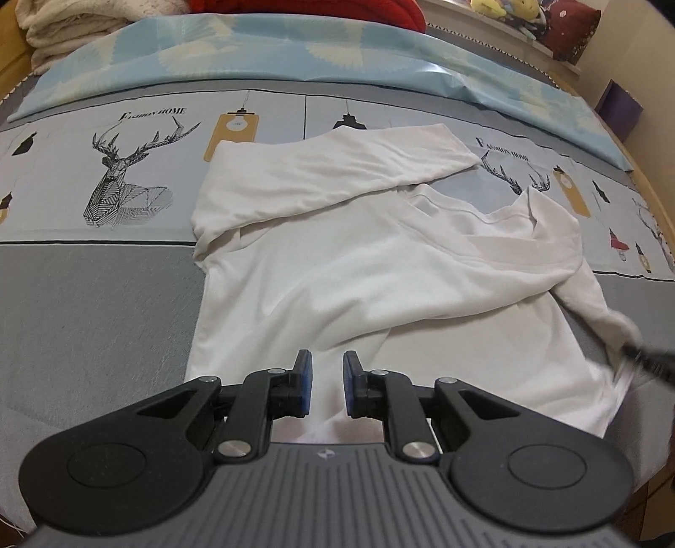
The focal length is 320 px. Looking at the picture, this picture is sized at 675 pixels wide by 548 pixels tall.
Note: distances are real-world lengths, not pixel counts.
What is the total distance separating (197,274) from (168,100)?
1.216ft

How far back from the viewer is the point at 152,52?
46.9cm

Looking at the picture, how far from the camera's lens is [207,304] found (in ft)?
0.886

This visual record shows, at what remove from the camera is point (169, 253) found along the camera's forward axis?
0.292 meters

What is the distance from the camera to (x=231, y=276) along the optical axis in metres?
0.286

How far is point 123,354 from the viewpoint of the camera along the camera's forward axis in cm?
23.7

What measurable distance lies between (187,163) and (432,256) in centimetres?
31.7

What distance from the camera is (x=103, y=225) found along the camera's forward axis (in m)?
0.296

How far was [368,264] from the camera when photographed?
11.90 inches

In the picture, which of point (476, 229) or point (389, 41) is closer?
point (476, 229)

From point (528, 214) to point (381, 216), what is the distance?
20.9 cm

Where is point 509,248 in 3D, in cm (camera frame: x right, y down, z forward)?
(20.8, -4.0, 31.8)

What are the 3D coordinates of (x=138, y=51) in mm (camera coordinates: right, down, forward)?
(-432, -526, 465)

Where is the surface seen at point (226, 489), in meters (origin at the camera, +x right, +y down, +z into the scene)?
(-0.019, 0.039, 0.048)

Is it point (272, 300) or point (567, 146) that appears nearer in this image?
point (272, 300)

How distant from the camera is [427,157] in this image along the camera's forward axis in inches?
16.87

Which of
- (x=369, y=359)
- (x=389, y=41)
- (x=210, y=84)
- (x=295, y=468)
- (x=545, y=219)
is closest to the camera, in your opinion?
(x=295, y=468)

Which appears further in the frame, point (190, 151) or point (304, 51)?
point (304, 51)

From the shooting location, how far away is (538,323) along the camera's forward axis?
0.301 meters

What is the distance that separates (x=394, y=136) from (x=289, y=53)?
301 mm

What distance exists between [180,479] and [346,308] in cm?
22.6

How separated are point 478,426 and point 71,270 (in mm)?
381

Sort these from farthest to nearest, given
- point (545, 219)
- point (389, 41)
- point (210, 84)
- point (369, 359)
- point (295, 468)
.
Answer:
1. point (389, 41)
2. point (210, 84)
3. point (545, 219)
4. point (369, 359)
5. point (295, 468)
